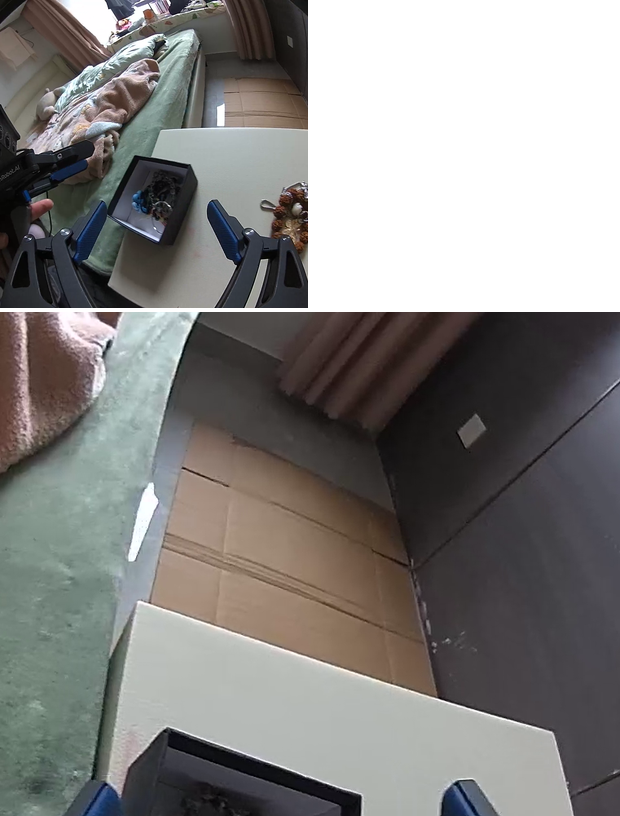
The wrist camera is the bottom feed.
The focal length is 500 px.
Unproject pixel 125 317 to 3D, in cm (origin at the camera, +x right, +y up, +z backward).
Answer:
(-21.3, 30.7, -52.9)

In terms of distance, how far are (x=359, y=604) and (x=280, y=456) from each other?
510 mm

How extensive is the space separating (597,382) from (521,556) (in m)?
0.484

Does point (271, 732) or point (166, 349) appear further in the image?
point (166, 349)

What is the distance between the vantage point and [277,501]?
49.57 inches

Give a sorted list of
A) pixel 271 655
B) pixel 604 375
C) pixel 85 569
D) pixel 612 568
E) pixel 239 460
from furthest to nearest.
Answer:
pixel 239 460, pixel 604 375, pixel 612 568, pixel 271 655, pixel 85 569

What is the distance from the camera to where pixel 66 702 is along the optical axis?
0.229 m

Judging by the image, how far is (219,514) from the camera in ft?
3.631

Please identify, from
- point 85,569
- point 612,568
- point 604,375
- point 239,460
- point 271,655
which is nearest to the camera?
point 85,569

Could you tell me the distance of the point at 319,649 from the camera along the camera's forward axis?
1006 millimetres

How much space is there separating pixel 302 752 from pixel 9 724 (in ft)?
0.566

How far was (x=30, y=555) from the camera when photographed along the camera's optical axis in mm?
267

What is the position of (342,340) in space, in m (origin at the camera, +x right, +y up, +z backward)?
(0.108, 0.706, -1.463)

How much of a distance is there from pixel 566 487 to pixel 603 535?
6.65 inches

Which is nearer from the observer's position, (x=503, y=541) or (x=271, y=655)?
(x=271, y=655)

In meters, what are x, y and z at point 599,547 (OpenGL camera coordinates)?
(0.578, 0.055, -0.885)

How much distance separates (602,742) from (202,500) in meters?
0.948

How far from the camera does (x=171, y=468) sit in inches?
44.21

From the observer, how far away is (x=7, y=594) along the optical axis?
243 millimetres

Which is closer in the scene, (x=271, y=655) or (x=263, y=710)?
(x=263, y=710)

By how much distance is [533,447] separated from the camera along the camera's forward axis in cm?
114.2

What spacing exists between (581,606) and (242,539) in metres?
0.723

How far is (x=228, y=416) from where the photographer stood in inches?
55.41
